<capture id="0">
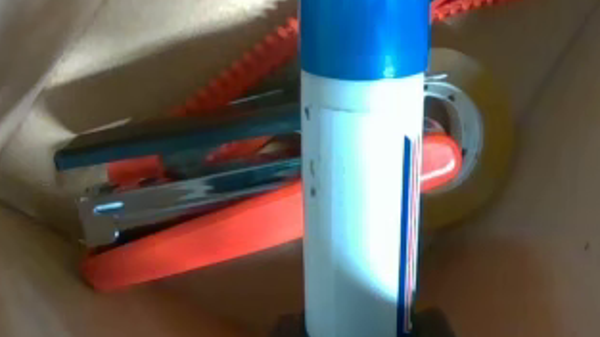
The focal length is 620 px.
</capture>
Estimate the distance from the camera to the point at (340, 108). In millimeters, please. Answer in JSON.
{"estimate_mm": 71}
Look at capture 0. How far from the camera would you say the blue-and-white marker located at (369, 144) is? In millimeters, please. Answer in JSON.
{"estimate_mm": 71}
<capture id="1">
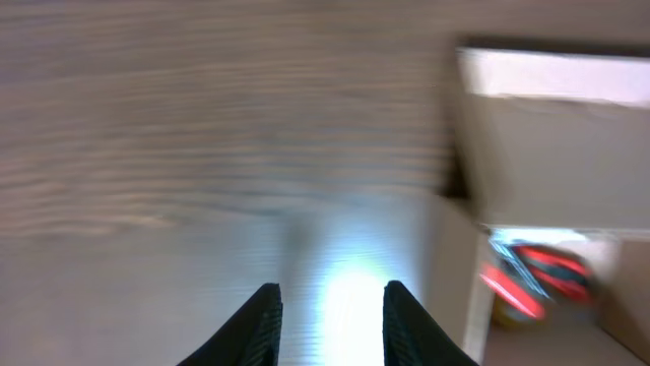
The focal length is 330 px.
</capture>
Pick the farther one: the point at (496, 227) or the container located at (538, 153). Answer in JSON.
{"estimate": "container located at (538, 153)"}
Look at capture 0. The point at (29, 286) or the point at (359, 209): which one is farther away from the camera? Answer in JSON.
{"estimate": "point at (29, 286)"}
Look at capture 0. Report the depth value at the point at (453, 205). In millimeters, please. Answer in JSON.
{"estimate_mm": 191}
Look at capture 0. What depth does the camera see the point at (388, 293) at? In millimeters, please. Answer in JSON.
{"estimate_mm": 78}
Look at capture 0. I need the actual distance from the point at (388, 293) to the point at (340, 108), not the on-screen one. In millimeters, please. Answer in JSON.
{"estimate_mm": 24}
